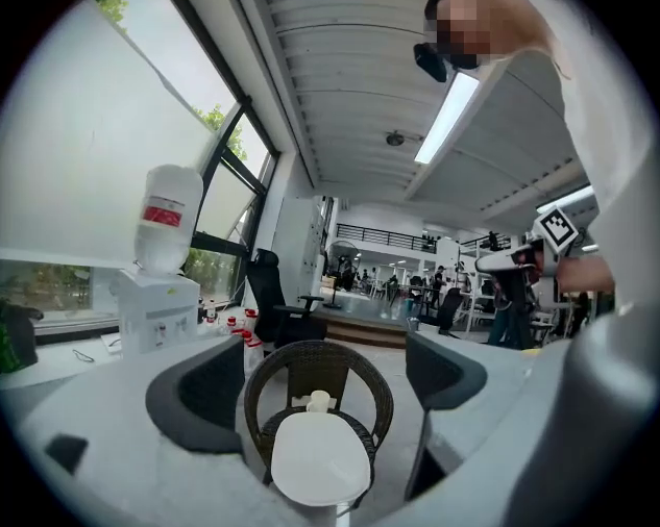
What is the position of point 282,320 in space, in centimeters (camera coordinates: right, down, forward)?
(-33.5, 40.0, 104.2)

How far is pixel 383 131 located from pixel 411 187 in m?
1.25

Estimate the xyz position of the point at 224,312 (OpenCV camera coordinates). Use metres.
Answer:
(-1.111, 0.531, 1.442)

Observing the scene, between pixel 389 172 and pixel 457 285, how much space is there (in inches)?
104.56

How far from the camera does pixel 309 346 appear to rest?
67.6 cm

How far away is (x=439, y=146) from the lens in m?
1.25

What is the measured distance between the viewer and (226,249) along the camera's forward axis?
1.44m

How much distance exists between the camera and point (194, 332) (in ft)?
1.95

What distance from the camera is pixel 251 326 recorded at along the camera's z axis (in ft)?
4.09

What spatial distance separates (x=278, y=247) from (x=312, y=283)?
0.97 m

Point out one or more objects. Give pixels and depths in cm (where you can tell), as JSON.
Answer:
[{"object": "cushion", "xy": [319, 467]}, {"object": "chair", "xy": [319, 361], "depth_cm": 66.7}]

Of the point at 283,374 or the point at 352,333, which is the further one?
the point at 352,333

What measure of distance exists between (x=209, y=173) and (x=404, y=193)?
126.50 inches

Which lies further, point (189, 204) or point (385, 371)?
point (385, 371)

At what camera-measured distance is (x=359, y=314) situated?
331.9 centimetres

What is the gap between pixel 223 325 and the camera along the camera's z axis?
1.08 metres

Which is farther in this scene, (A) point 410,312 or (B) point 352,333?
(A) point 410,312

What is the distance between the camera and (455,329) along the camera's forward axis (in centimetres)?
282.5
